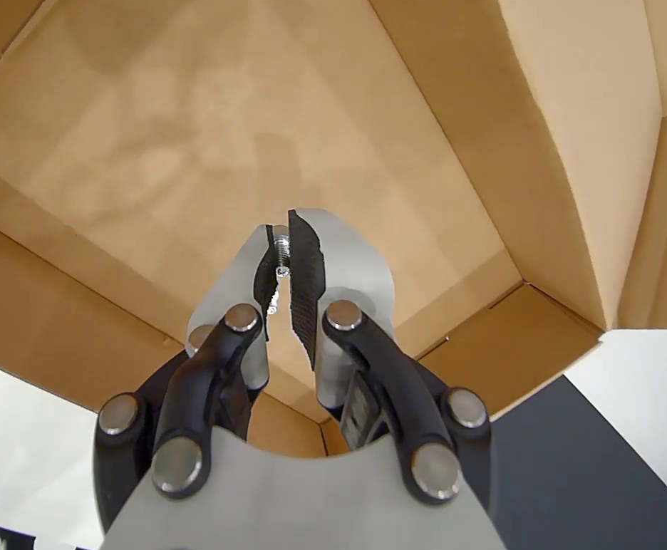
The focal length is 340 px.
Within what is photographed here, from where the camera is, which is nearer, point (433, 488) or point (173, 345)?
point (433, 488)

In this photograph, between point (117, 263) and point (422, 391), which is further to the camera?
point (117, 263)

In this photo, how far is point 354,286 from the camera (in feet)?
0.328

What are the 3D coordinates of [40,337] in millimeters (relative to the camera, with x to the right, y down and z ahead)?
(-129, 28, 143)

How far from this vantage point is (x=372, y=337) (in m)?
0.085

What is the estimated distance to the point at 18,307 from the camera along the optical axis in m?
0.141

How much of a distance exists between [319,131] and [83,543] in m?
0.461

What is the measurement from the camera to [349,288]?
3.92 inches

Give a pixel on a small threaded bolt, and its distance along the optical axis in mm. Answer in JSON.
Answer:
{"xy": [282, 251], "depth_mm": 127}

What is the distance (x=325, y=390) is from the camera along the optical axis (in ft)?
0.318

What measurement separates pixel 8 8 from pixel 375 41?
0.143 m

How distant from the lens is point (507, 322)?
25.8 centimetres

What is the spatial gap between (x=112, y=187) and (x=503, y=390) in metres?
0.262

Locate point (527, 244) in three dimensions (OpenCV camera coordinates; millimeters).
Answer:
(116, -18, 210)

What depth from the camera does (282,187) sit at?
7.04 inches

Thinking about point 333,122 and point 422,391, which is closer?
point 422,391

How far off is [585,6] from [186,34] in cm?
17.4

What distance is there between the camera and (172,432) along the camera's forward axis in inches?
2.50
